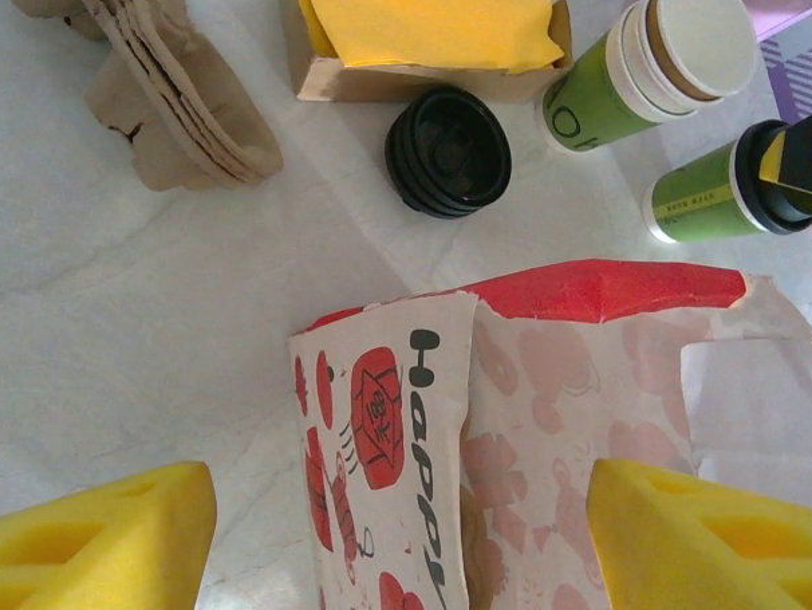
The cup near [705, 193]: how far in front of the fingers, along the direction the hand points? No need to be exact.
Answer: I'd say 0.34 m.
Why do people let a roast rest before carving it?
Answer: Resting helps the meat hold on to its juices when it's sliced.
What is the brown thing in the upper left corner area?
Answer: It's molded brown pulp packaging that looks like stacked drink carriers.
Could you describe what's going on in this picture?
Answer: A gripper with two yellow fingers is held over a pale tabletop scattered with takeaway packaging. A printed paper bag lies open in the foreground. Behind it are disposable cups, a stack of lids, molded pulp pieces and a small cardboard box with something yellow in it.
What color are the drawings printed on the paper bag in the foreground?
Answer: Mostly red with black details.
